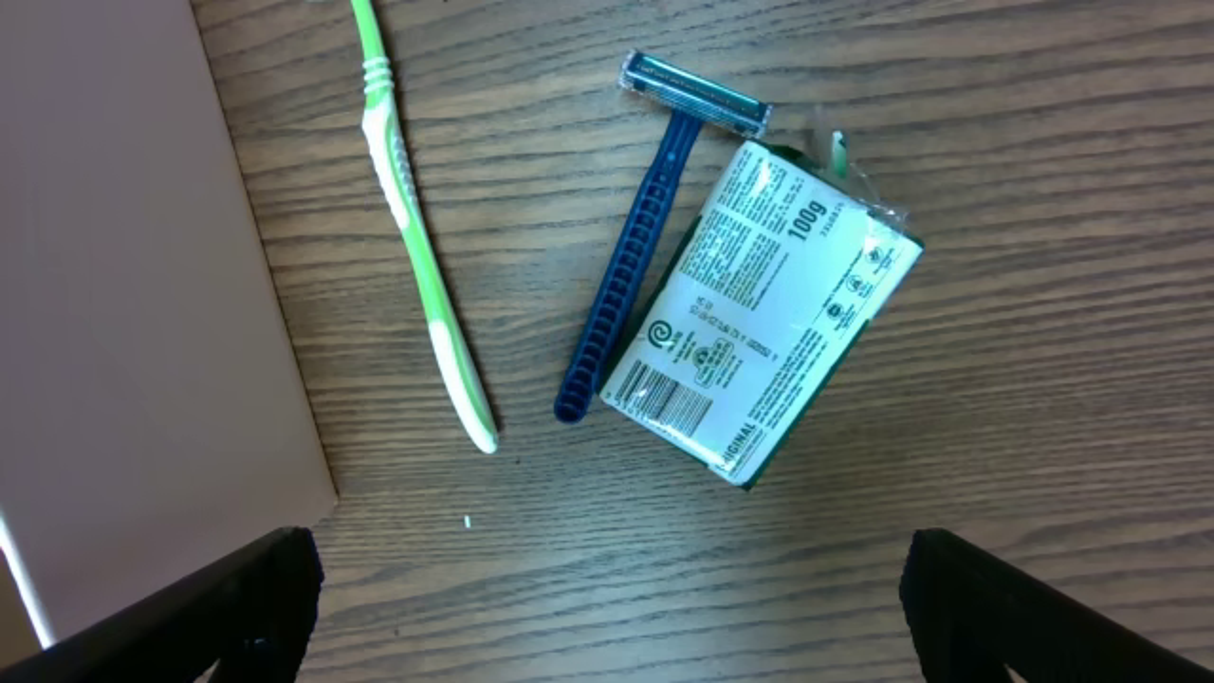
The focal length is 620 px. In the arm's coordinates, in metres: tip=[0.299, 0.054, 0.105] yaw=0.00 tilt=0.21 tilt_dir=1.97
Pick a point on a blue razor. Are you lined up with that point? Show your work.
Blue razor: pixel (702, 101)
Where the gripper would land: (628, 387)
Gap right in the image: about 0.019 m
Gap up in the image: about 0.081 m
Image right, in the arm's axes = (cos(yaw), sin(yaw)) = (cos(0.00), sin(0.00)) = (1.000, 0.000)
Image up, in the arm's axes = (-sin(yaw), cos(yaw)) = (0.000, 1.000)
Move = gap right * image right + gap up * image up = 0.019 * (1.000, 0.000) + 0.081 * (0.000, 1.000) = (0.019, 0.081) m
Goal = tip + move = (0.299, 0.054) + (0.019, 0.081) = (0.318, 0.135) m
Distance to move = sqrt(0.019^2 + 0.081^2) = 0.083 m
Lined up (within 0.02 m)? 0.083 >= 0.02, so no
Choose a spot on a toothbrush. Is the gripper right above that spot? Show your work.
Toothbrush: pixel (382, 120)
Where the gripper would land: (628, 387)
Gap right in the image: about -0.078 m
Gap up in the image: about 0.078 m
Image right, in the arm's axes = (cos(yaw), sin(yaw)) = (cos(0.00), sin(0.00)) = (1.000, 0.000)
Image up, in the arm's axes = (-sin(yaw), cos(yaw)) = (0.000, 1.000)
Move = gap right * image right + gap up * image up = -0.078 * (1.000, 0.000) + 0.078 * (0.000, 1.000) = (-0.078, 0.078) m
Goal = tip + move = (0.299, 0.054) + (-0.078, 0.078) = (0.221, 0.132) m
Distance to move = sqrt((-0.078)^2 + 0.078^2) = 0.110 m
Lined up (within 0.02 m)? 0.110 >= 0.02, so no
